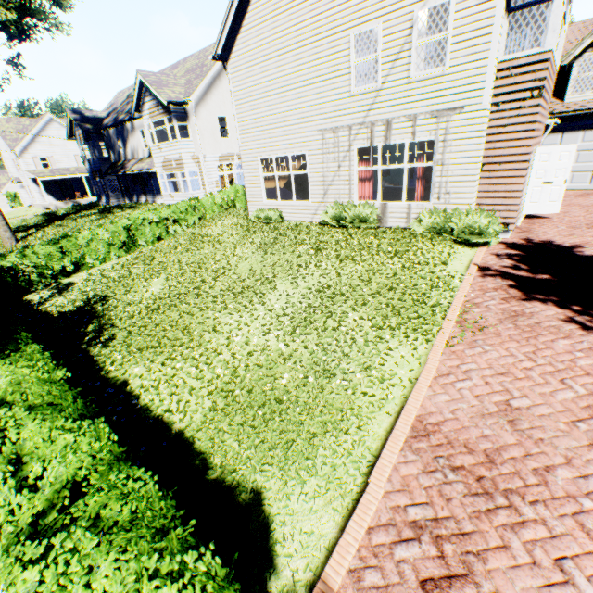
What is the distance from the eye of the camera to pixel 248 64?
40.0 ft

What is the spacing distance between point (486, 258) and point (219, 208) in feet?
46.1

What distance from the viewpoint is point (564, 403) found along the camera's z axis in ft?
14.1

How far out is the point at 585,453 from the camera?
12.1 feet

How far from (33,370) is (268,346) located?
3.86 meters

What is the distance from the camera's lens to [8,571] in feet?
6.41

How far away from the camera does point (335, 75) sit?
10219mm

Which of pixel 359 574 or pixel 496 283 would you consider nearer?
pixel 359 574

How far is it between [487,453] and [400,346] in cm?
230

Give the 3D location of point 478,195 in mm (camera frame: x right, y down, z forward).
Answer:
(5776, -3219, 9406)

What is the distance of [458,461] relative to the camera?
385cm

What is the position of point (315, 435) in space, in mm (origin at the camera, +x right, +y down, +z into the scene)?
(288, 2116, 4500)

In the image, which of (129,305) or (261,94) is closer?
(129,305)

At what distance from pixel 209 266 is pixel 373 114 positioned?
7732 mm

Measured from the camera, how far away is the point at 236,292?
8750 millimetres

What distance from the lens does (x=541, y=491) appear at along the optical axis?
3428 mm

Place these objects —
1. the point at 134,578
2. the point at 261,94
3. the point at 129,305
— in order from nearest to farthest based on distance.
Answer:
1. the point at 134,578
2. the point at 129,305
3. the point at 261,94

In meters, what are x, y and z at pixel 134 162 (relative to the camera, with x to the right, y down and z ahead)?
(-14.65, -12.13, 26.86)

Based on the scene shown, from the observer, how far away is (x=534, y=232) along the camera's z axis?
977 cm

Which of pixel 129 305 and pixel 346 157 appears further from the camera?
pixel 346 157

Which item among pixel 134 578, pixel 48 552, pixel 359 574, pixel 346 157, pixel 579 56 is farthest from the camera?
pixel 579 56

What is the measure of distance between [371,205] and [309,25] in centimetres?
636

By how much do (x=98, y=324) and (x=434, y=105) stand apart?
11754 mm
